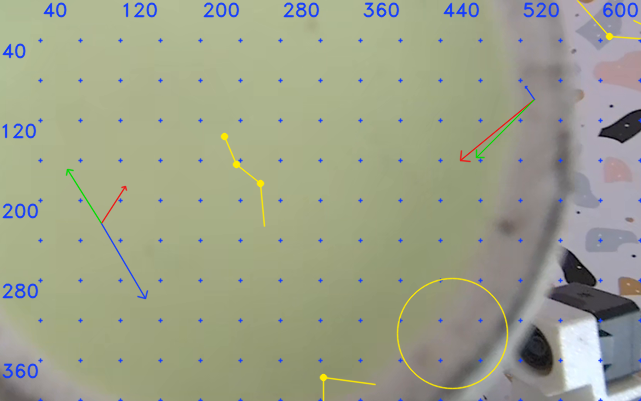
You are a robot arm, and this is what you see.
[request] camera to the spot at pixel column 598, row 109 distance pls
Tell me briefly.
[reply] Looks like 25.1 inches.
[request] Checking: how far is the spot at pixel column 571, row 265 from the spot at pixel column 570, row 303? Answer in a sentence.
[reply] It comes to 18.1 inches.
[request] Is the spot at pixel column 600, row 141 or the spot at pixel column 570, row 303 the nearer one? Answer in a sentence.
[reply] The spot at pixel column 570, row 303 is in front.
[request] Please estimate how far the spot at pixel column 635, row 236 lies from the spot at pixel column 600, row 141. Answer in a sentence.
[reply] It comes to 3.9 inches.
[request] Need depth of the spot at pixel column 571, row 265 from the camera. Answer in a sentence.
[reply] That's 26.7 inches.
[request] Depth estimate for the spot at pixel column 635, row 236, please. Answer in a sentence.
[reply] The depth is 25.6 inches.
